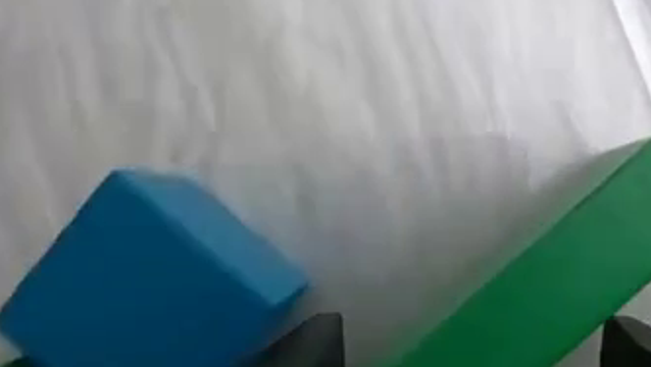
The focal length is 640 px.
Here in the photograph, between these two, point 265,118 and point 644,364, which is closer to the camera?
point 644,364

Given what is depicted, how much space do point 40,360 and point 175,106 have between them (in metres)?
0.05

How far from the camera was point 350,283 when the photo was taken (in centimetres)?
11.9

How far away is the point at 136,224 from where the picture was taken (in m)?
0.09

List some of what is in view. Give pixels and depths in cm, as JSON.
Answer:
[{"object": "blue block", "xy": [144, 291], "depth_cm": 9.3}, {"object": "long green block", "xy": [536, 305], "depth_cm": 8.7}]

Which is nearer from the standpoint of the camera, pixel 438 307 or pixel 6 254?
pixel 438 307

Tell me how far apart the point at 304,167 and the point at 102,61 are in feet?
0.14

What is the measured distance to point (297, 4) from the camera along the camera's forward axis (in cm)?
12.3

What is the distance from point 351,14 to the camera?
12.1 cm

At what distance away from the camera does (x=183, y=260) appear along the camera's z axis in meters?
0.09

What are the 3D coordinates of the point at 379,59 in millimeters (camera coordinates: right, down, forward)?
(10, -23, 120)

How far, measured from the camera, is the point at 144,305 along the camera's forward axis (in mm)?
93

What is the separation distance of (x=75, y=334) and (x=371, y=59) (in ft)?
0.22

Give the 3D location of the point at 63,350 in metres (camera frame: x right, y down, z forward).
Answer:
(-0.036, 0.024, 0.094)

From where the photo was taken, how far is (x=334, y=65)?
0.398 ft

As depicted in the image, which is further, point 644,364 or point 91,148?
point 91,148

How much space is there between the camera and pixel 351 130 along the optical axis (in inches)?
4.73

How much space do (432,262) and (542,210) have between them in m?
0.02
